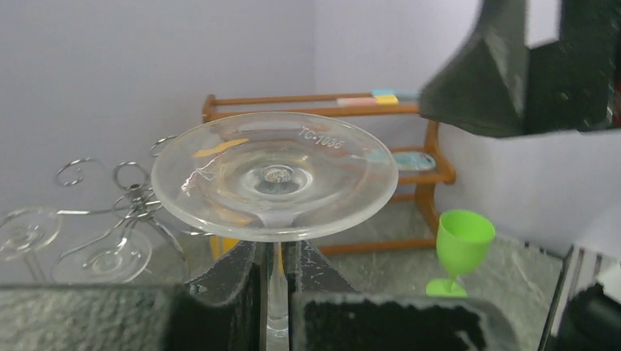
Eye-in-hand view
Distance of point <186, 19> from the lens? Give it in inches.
26.1
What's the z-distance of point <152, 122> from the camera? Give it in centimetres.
67.7
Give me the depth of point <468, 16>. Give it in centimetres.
71.6
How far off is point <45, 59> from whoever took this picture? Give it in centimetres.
51.2
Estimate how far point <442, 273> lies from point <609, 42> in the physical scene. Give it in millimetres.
608
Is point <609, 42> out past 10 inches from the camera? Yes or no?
no
